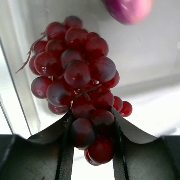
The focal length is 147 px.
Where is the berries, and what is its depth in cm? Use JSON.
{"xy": [76, 71], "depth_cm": 11.0}
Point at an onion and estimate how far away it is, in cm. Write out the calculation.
Location: (129, 9)
Edges: (108, 12), (149, 12)
Span in pixels = 149 - 108 = 41 px
Real span ≈ 4.9 cm
Depth = focal length × real span / span in pixels = 147 × 4.9 / 41 = 17.6 cm
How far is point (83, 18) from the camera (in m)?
0.20
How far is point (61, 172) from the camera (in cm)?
7.6
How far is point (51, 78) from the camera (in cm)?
13.0
